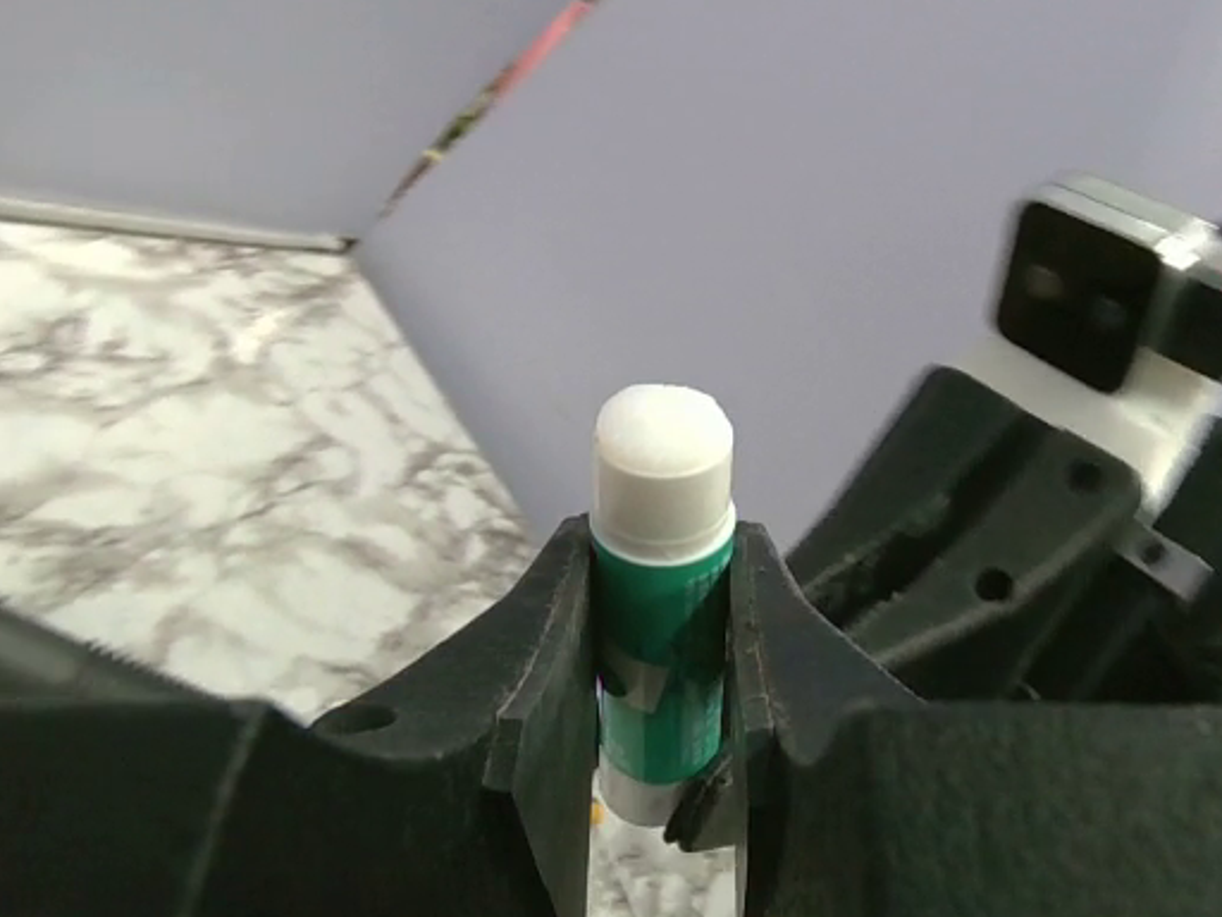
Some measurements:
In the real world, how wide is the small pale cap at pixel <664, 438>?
17 mm
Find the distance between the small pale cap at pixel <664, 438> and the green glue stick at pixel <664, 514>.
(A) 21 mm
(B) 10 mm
B
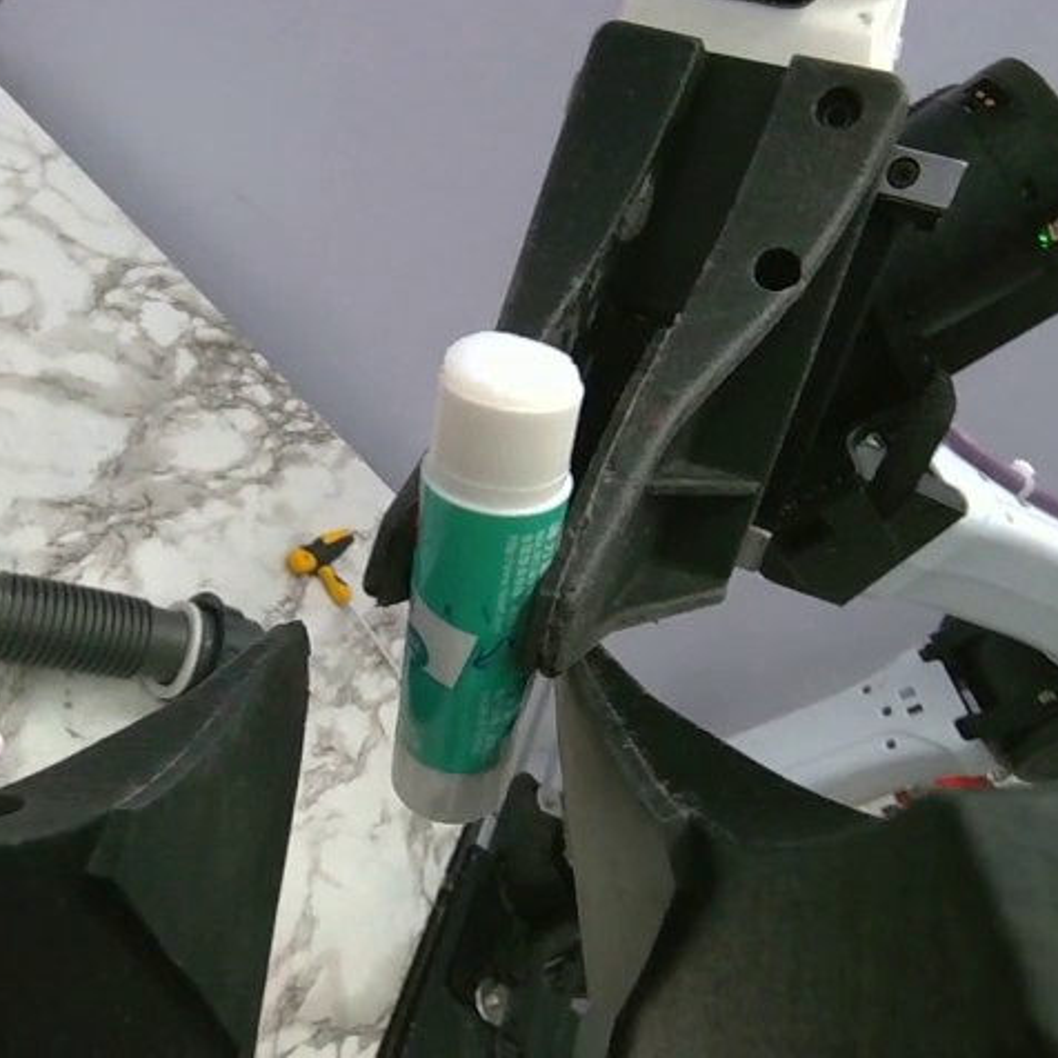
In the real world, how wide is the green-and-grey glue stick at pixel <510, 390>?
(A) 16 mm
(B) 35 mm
A
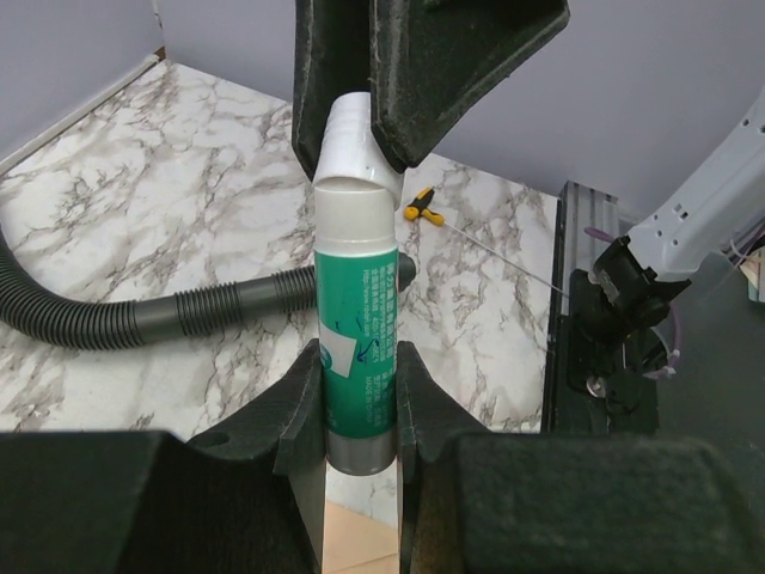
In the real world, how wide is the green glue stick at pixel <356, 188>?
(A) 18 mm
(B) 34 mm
A
